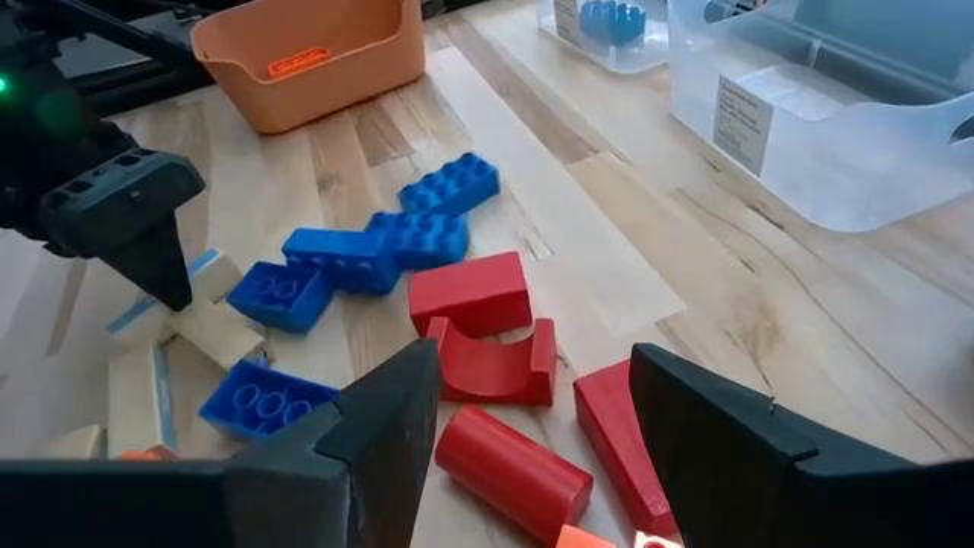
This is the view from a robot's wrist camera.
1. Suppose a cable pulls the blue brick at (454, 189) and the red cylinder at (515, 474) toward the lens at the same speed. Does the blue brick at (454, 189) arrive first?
No.
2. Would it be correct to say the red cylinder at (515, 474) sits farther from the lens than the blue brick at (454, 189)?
No.
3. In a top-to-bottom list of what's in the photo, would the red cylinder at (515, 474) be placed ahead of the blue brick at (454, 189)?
No.
